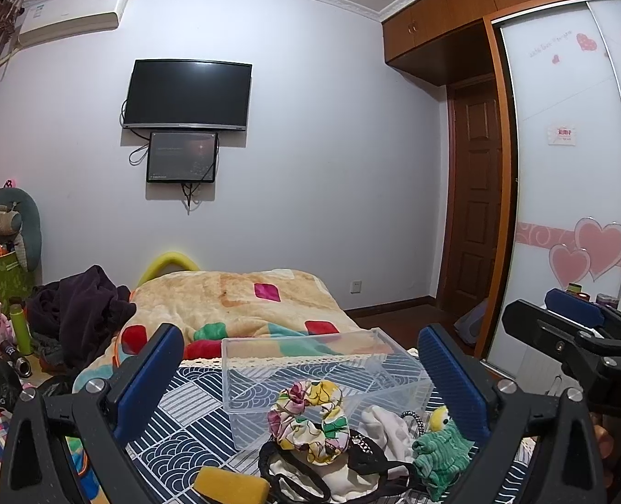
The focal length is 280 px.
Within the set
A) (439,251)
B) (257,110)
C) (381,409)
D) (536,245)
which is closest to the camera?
(381,409)

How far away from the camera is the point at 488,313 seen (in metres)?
1.224

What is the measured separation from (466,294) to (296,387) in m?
2.220

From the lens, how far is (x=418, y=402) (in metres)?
0.307

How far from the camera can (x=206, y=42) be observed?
1295mm

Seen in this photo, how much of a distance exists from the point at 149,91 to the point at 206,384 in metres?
1.543

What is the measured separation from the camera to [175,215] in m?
1.462

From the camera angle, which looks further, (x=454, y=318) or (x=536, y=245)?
(x=454, y=318)

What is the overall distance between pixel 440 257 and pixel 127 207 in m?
2.405

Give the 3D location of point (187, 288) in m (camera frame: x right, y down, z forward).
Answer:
(-0.387, 0.117, 0.830)

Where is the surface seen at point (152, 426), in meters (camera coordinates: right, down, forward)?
(-0.190, 0.215, 0.257)

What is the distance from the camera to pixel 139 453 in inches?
8.21

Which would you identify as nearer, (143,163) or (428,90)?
(143,163)

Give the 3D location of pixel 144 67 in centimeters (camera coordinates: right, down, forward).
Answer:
(-92.8, -103.9, 113.8)

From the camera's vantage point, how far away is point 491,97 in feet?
5.285

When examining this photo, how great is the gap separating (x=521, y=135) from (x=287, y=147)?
1.347 meters

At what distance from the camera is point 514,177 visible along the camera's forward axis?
107.2 centimetres

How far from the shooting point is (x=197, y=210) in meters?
1.511

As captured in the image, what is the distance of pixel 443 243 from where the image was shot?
89.92 inches

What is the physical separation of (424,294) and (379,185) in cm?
112.0

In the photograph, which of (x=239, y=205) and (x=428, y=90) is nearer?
(x=239, y=205)

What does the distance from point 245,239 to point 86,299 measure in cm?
111.3

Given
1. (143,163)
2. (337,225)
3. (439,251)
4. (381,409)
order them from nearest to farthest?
1. (381,409)
2. (143,163)
3. (337,225)
4. (439,251)
